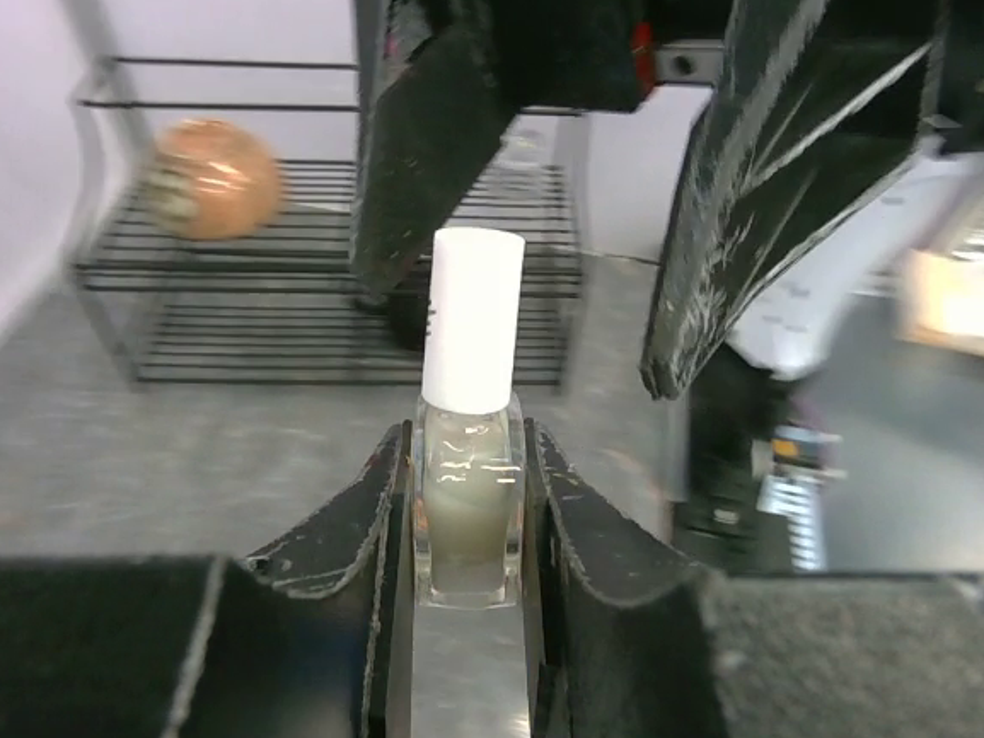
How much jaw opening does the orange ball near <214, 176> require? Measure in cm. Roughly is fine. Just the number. 12
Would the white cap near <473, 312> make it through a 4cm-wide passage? Yes.
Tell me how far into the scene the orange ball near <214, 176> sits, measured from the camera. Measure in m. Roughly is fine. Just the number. 0.58
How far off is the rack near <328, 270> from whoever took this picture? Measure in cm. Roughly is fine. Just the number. 78
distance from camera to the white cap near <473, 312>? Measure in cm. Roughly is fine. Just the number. 11
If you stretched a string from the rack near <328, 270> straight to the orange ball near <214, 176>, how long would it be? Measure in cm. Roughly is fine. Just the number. 22
